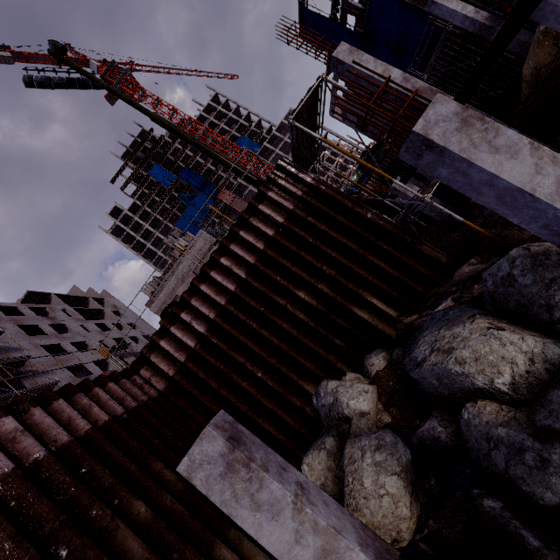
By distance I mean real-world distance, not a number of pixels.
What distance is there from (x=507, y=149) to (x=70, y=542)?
24.4 feet

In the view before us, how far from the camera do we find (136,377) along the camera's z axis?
7.96 meters

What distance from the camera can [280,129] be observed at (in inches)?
3031

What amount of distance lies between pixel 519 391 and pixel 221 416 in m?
3.82

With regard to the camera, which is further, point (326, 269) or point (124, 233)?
point (124, 233)

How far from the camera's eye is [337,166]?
70.4 m

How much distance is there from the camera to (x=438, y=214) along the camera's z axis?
44.0 ft

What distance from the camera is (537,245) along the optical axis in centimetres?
446

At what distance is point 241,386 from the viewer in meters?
7.84

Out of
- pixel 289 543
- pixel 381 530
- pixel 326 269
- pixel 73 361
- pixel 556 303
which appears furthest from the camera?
pixel 73 361

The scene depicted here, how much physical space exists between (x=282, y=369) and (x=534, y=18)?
46.9 feet

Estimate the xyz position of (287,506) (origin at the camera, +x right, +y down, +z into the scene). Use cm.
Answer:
(8, 248, 307)

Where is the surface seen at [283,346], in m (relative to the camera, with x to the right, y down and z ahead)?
(0.09, 1.86, 7.88)

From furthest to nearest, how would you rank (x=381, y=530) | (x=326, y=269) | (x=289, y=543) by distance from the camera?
1. (x=326, y=269)
2. (x=381, y=530)
3. (x=289, y=543)

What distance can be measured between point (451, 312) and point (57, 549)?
7.03 meters

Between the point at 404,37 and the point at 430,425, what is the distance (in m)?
34.4

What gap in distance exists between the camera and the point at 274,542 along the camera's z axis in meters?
3.03

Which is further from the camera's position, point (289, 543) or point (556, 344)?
point (556, 344)

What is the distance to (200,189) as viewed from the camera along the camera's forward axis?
76500 mm

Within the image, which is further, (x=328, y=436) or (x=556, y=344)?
(x=328, y=436)

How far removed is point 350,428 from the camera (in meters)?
5.12

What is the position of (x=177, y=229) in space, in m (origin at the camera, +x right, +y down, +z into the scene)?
(-4.45, -2.18, 12.12)

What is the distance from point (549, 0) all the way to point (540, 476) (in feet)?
45.5
